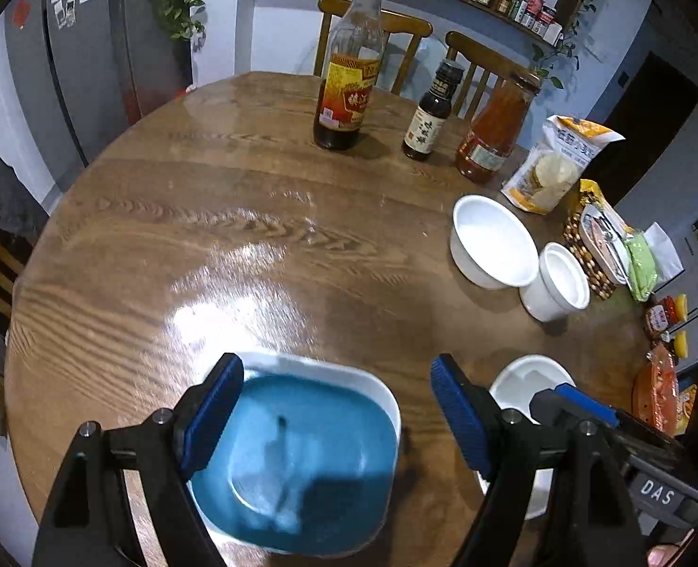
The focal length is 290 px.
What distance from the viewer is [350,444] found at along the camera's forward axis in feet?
0.616

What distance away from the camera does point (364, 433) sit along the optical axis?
0.621 feet

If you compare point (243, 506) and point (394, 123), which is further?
point (394, 123)

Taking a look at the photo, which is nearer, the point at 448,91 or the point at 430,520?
the point at 430,520

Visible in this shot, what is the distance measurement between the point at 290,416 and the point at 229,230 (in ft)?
0.605

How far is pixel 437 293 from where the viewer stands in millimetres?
283

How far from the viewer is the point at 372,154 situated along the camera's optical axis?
1.213 feet

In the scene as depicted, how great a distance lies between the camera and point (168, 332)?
206 millimetres

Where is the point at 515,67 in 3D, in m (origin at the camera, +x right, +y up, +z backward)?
(0.674, 0.860, -0.764)

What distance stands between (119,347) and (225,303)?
0.358 ft

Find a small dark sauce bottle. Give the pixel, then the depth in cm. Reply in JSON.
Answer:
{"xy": [429, 112], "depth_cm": 31.8}

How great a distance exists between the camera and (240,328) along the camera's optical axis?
22.4 centimetres

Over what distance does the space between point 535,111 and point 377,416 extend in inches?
64.08

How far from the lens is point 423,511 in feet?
0.591

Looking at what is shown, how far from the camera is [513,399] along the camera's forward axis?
21.9cm

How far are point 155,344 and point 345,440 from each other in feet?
0.562

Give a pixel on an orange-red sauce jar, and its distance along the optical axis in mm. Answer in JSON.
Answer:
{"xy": [493, 131], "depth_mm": 319}

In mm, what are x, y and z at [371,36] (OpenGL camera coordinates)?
(26, 261, -221)

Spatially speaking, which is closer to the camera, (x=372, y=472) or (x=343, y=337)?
(x=372, y=472)

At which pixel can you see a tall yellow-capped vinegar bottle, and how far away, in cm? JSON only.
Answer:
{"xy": [347, 75], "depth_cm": 25.5}
